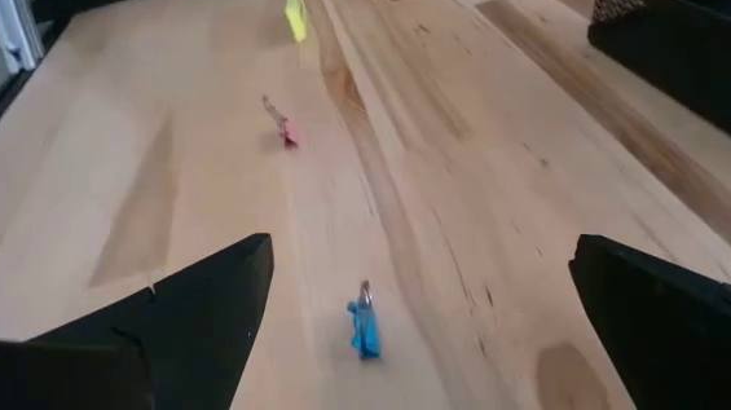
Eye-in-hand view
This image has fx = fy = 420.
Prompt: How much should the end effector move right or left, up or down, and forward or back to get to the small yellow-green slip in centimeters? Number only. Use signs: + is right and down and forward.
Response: (-7.0, -6.2, +19.3)

